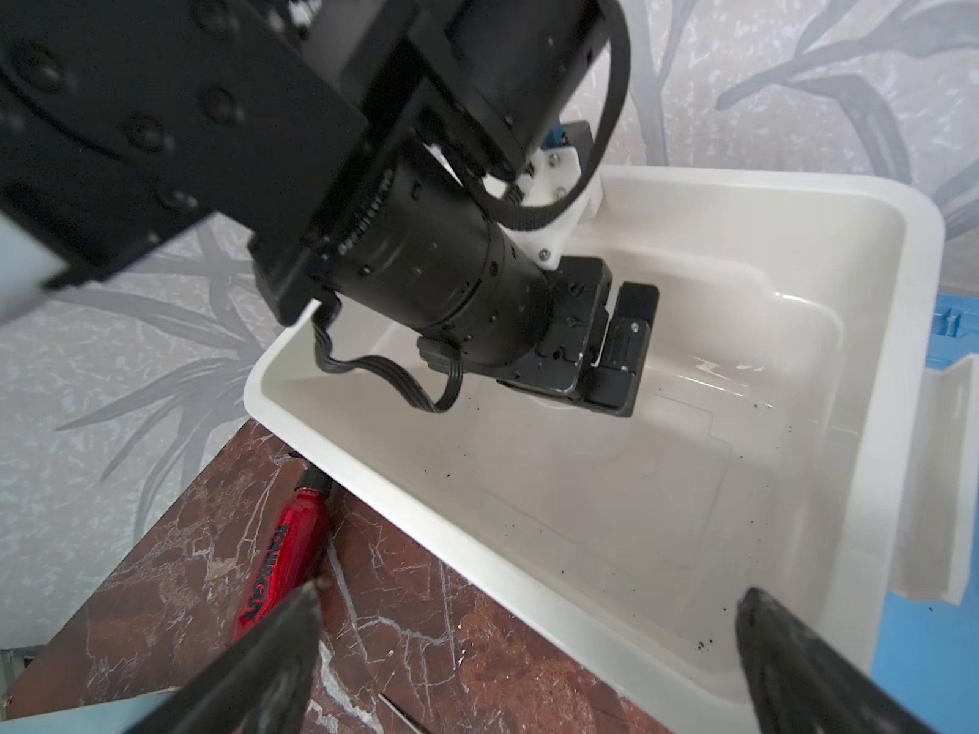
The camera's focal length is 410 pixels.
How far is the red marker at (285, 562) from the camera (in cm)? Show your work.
True span ≈ 4.0 cm
Endpoints: (264, 554), (310, 573)
Span in pixels = √((310 - 264)² + (573 - 554)²) = 50 px
Depth = focal length × true span / span in pixels = 410 × 4.0 / 50 = 32.8 cm
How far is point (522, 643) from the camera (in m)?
0.295
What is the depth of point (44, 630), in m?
0.476
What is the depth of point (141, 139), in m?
0.075
